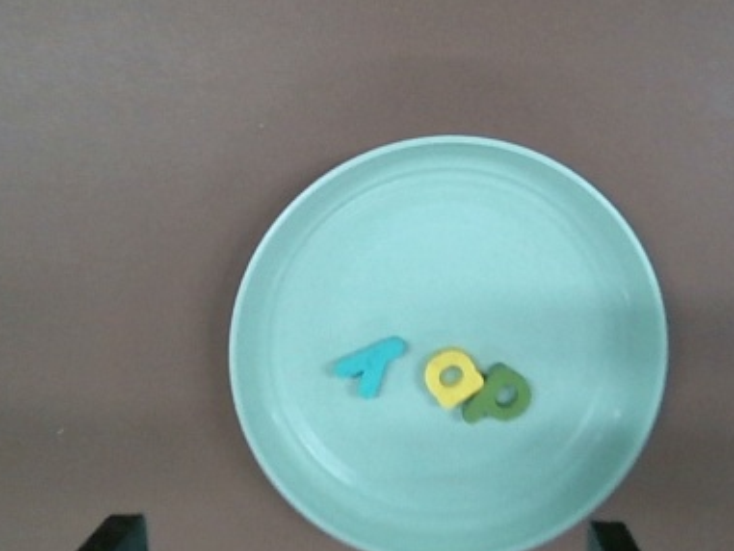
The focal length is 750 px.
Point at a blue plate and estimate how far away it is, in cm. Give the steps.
Location: (471, 243)
Edges: (230, 351), (665, 351)
Apparent size = 665 - 230 = 435 px
Physical size ≈ 19.7 cm
Depth = focal length · physical size / apparent size = 750 · 19.7 / 435 = 34.0 cm
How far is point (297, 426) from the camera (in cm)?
34.9
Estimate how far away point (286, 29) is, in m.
0.34
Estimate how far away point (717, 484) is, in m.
0.38
